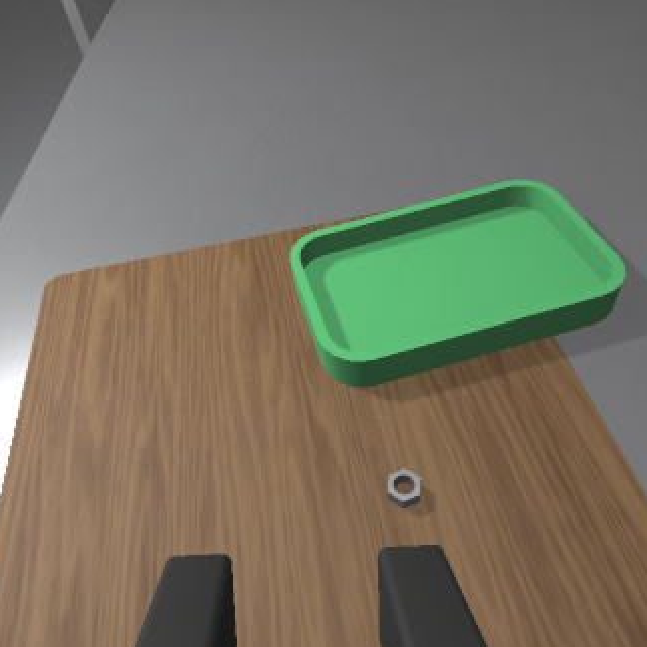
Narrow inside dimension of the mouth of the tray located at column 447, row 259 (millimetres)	110
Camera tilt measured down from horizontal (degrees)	47
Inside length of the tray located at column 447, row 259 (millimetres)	177
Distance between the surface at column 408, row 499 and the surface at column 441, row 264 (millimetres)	175
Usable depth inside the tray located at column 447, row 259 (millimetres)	18
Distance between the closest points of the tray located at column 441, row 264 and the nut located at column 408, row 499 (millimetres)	61
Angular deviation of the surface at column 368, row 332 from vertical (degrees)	90
